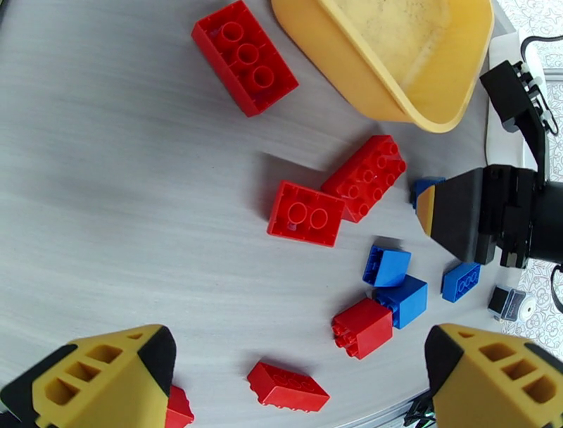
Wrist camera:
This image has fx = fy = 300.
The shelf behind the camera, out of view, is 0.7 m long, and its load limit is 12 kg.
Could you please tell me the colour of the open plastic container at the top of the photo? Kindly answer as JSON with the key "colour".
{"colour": "yellow"}

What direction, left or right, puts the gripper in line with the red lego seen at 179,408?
left

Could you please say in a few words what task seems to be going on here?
Picking up toy bricks

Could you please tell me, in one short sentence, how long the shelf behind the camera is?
The shelf is 0.7 m long.

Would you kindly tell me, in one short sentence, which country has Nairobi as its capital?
Nairobi is the capital of Kenya.

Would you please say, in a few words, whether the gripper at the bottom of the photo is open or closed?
It is open.

